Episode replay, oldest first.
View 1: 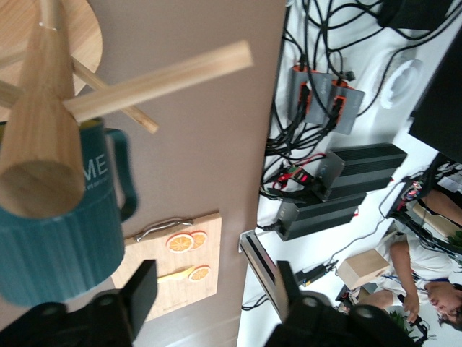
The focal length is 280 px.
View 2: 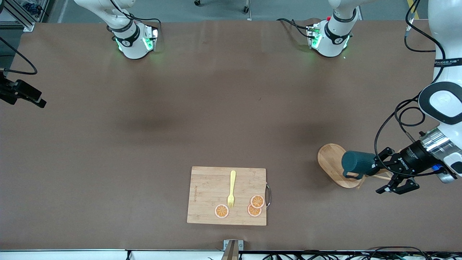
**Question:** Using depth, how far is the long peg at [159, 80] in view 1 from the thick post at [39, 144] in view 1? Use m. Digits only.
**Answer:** 0.049

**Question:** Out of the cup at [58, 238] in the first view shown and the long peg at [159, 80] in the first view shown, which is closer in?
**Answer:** long peg

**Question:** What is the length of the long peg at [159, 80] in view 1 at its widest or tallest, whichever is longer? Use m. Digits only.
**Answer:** 0.076

